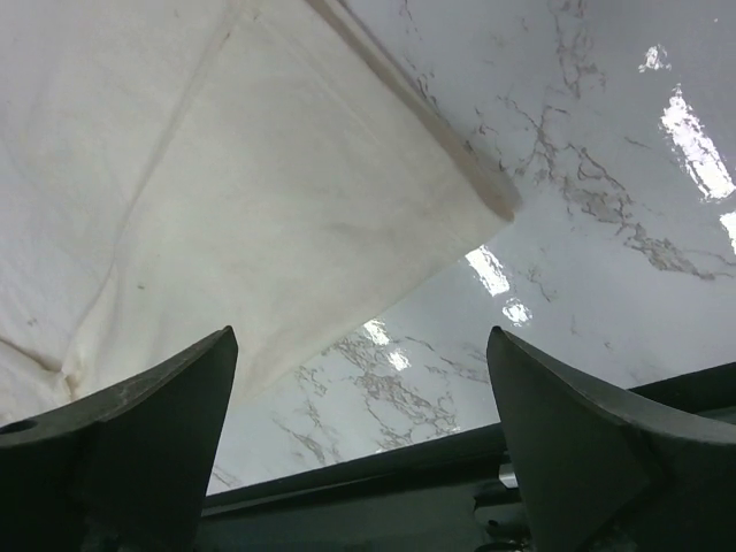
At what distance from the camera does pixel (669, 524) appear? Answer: 63 millimeters
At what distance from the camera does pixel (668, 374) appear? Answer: 198 millimeters
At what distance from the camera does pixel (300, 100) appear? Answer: 208 millimeters
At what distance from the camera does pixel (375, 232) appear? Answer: 226 millimeters
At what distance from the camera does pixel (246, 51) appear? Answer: 208 millimeters
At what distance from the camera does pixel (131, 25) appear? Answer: 227 millimeters
